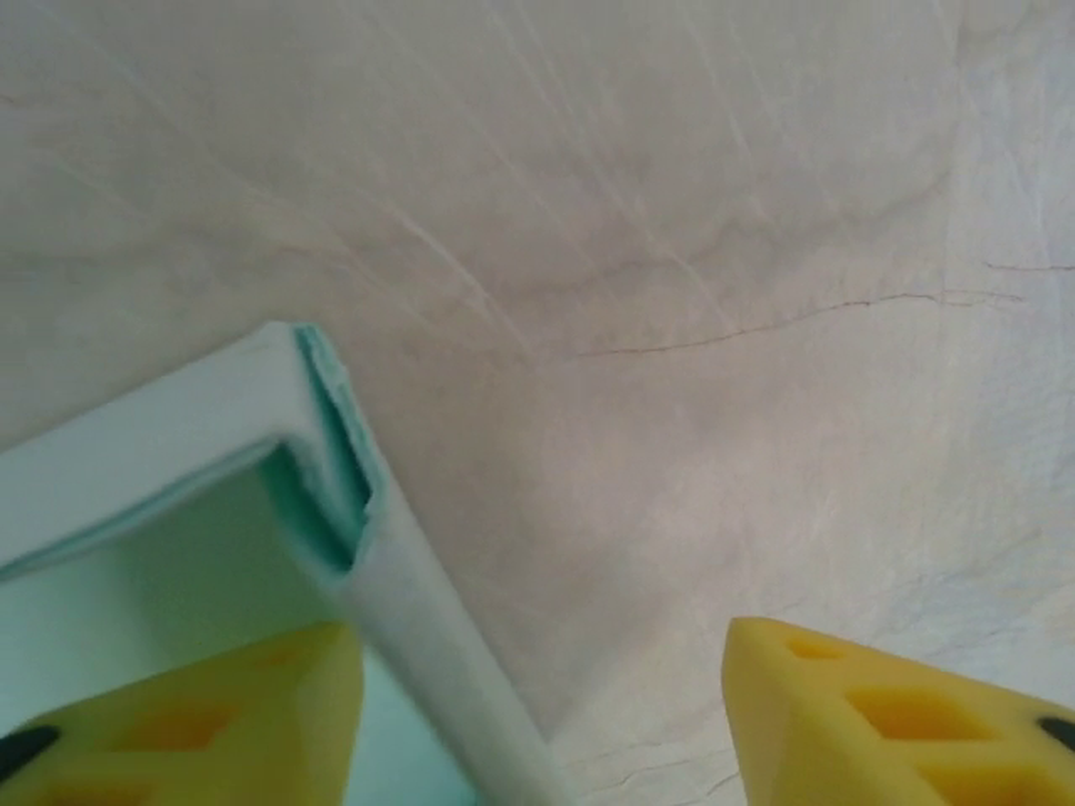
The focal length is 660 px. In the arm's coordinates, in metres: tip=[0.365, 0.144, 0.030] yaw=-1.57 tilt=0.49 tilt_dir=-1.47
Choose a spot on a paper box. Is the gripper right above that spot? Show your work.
Paper box: at (152, 454)
Spot straight below the gripper: (489, 584)
Error right in the image: about -0.041 m
Error up in the image: about 0.035 m
Image right, in the arm's axes = (cos(yaw), sin(yaw)) = (cos(-1.57), sin(-1.57)) = (0.001, -1.000)
Image up, in the arm's axes = (-sin(yaw), cos(yaw)) = (1.000, 0.001)
Move = error right * image right + error up * image up = -0.041 * (0.001, -1.000) + 0.035 * (1.000, 0.001) = (0.035, 0.041) m
New position = tip + move = (0.365, 0.144) + (0.035, 0.041) = (0.400, 0.185) m
Distance to move = sqrt(0.035^2 + 0.041^2) = 0.054 m
Lined up (within 0.02 m)? 0.054 >= 0.02, so no
